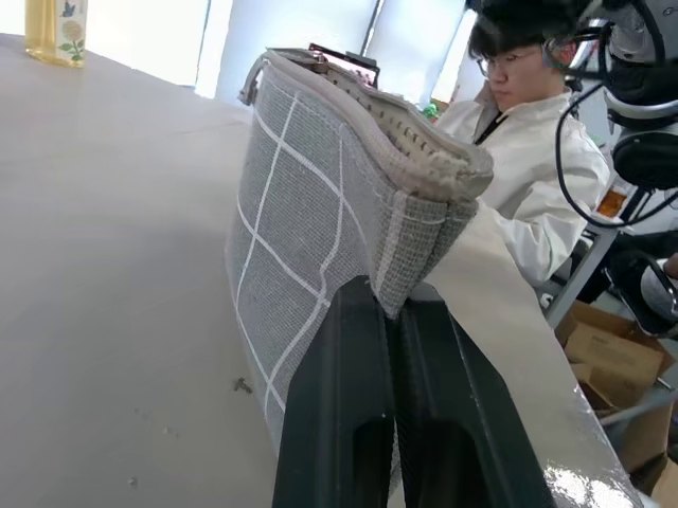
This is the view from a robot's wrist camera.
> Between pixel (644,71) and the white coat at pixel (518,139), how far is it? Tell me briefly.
Somewhere around 67.2 centimetres.
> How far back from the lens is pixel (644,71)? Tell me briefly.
Roughly 31.2 centimetres from the viewpoint.
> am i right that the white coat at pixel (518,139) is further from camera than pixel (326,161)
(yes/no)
yes
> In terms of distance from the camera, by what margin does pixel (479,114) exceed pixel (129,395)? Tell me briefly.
Pixel (479,114) is 92.1 centimetres farther back.
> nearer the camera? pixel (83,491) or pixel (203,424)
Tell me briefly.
I'd say pixel (83,491).
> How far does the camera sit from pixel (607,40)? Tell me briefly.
It's roughly 31.8 centimetres from the lens.
